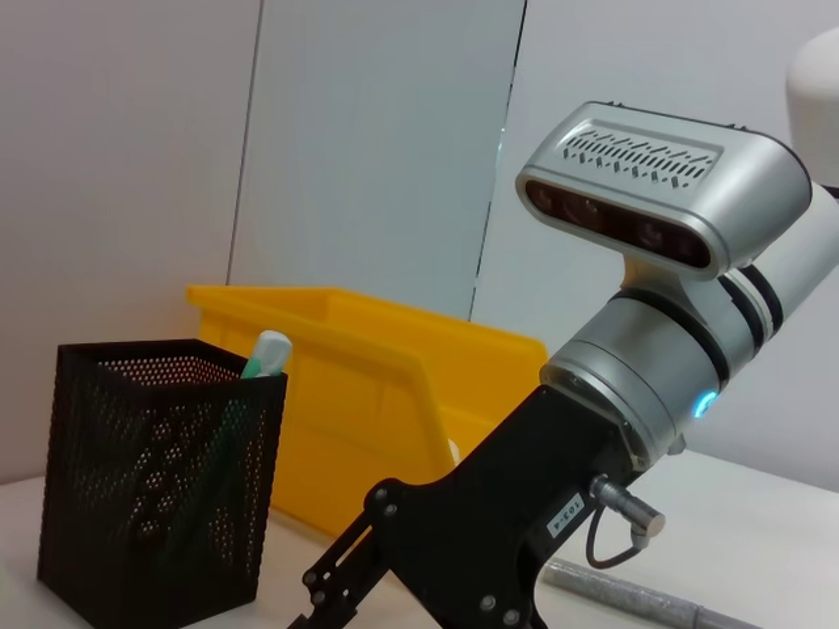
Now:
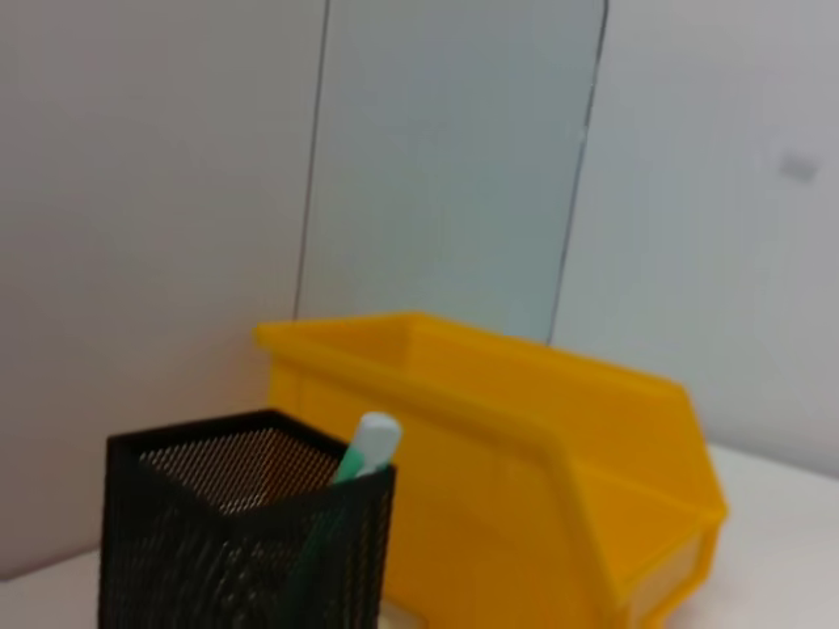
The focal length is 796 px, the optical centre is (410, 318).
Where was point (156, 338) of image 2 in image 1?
[101, 294]
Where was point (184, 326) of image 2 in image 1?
[126, 286]
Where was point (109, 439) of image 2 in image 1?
[59, 347]
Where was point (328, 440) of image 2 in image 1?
[236, 358]
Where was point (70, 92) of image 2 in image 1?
[33, 81]
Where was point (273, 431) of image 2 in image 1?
[194, 359]
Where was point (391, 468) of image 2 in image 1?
[283, 375]
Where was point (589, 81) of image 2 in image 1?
[502, 98]
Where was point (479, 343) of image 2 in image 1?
[384, 311]
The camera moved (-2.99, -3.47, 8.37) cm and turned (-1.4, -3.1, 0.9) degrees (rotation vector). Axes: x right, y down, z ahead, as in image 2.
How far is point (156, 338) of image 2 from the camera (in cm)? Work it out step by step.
Same point in image 1: (101, 294)
Lens distortion: small
Without the rotation = (101, 294) rotated by (1.4, 3.1, -0.9) degrees = (149, 280)
Parallax in y = 280 − 338 = -58 px
Pixels from centre = 280 − 318 = -38 px
Depth = (focal length × move down − pixels from centre × move ahead) / parallax = (796 × (-3.47) − (-38) × 8.37) / (-58) = (-2762.12 − (-318.06)) / (-58) = -2444.06 / (-58) = 42.1 cm
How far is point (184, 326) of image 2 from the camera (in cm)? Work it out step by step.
Same point in image 1: (126, 286)
Lens distortion: small
Without the rotation = (126, 286) rotated by (1.4, 3.1, -0.9) degrees = (173, 271)
Parallax in y = 271 − 326 = -55 px
Pixels from centre = 271 − 318 = -47 px
Depth = (focal length × move down − pixels from centre × move ahead) / parallax = (796 × (-3.47) − (-47) × 8.37) / (-55) = (-2762.12 − (-393.39)) / (-55) = -2368.73 / (-55) = 43.1 cm
